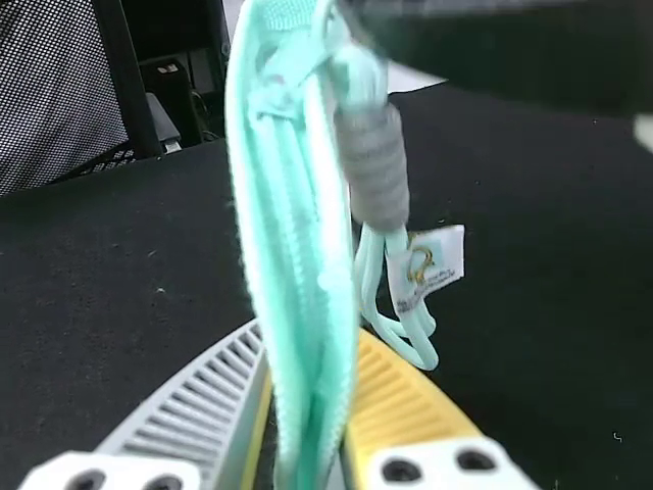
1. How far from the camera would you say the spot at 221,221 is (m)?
0.360 m
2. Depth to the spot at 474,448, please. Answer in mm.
73 mm
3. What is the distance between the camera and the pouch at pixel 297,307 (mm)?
90 mm
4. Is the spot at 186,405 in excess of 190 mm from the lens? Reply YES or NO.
NO
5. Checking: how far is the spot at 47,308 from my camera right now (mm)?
309 mm
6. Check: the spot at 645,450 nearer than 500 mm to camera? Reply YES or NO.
YES
